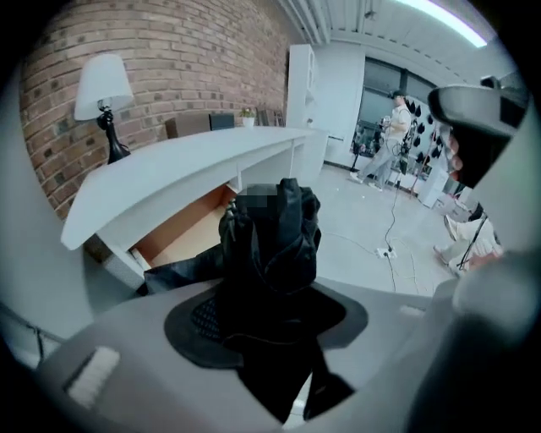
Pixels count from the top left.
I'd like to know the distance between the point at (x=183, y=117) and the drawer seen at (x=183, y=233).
53.4 cm
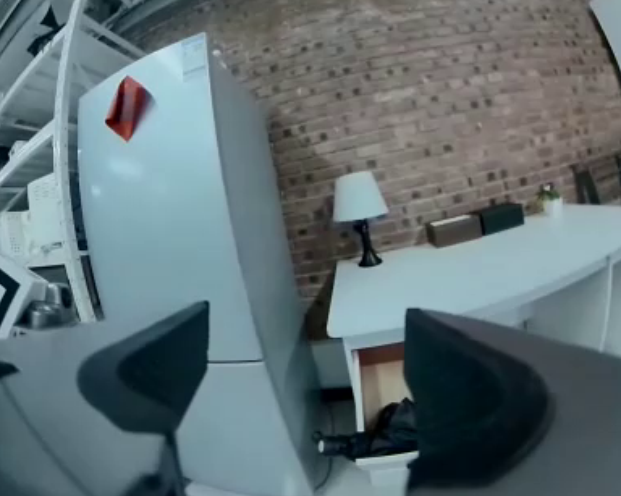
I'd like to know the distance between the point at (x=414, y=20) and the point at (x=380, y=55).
29.7 cm
